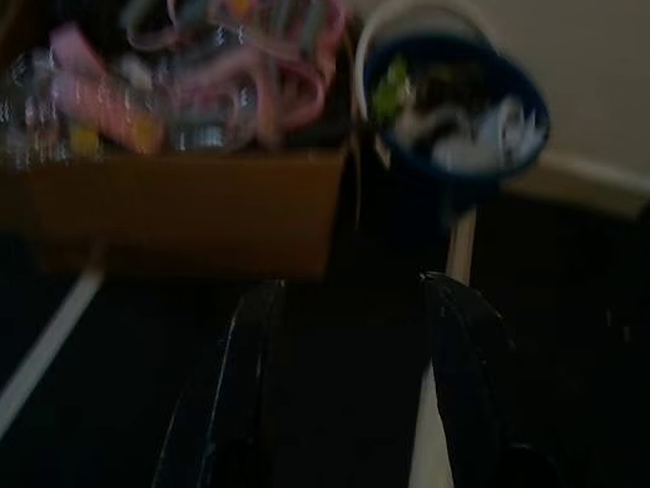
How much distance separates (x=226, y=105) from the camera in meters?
0.692

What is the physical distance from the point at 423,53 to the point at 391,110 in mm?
154

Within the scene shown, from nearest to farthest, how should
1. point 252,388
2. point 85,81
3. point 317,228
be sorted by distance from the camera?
1. point 252,388
2. point 85,81
3. point 317,228

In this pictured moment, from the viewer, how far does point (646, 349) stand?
918mm

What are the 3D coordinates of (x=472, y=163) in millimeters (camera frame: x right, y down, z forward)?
(220, -121, 766)

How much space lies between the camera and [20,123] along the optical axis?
0.639m

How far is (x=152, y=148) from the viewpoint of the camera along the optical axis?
25.43 inches

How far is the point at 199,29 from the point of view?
28.13 inches

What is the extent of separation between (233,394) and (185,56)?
75.7cm

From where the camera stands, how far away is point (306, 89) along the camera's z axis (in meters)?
0.749

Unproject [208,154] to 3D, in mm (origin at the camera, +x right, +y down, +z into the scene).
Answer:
(-154, -118, 668)

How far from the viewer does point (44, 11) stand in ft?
2.609

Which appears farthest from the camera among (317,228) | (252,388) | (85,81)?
(317,228)

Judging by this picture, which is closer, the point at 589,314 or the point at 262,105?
the point at 262,105

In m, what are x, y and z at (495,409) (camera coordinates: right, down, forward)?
(0.023, 0.022, 0.070)

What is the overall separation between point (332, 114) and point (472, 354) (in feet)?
2.310

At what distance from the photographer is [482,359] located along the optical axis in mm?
77

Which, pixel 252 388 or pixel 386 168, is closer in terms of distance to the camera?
pixel 252 388

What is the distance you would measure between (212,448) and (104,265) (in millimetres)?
900

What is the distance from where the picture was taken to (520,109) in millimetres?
818

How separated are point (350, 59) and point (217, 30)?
20.6 cm

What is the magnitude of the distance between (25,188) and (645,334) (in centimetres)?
103.3

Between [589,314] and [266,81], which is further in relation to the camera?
[589,314]
